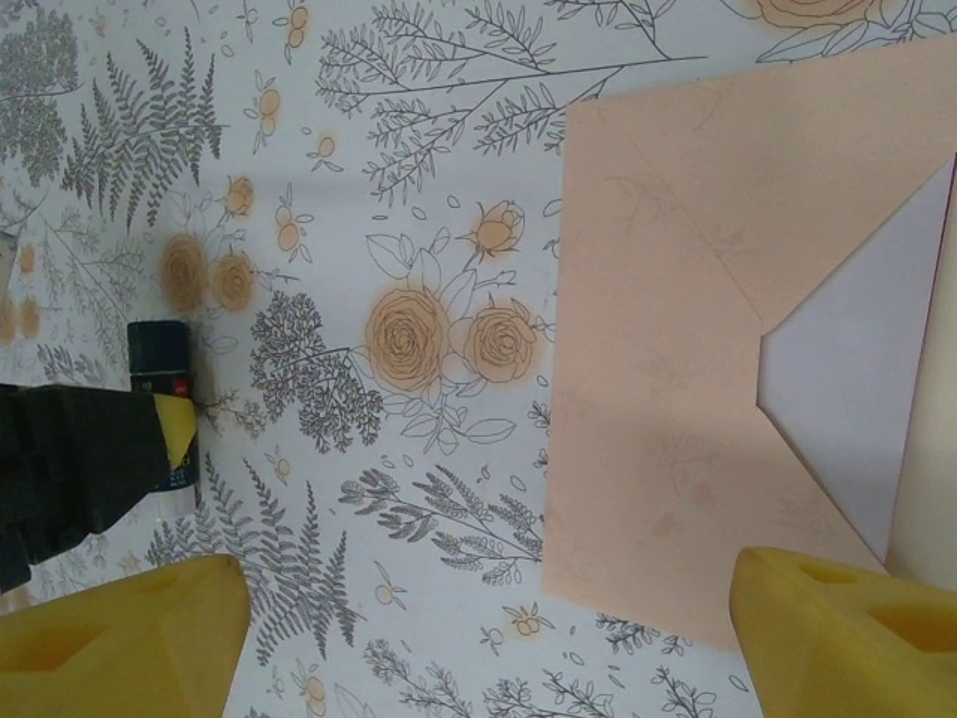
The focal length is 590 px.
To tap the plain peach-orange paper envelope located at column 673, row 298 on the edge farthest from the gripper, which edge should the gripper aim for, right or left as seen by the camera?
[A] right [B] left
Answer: A
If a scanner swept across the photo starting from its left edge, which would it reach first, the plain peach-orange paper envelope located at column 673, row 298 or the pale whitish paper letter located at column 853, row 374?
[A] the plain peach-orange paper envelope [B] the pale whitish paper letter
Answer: A
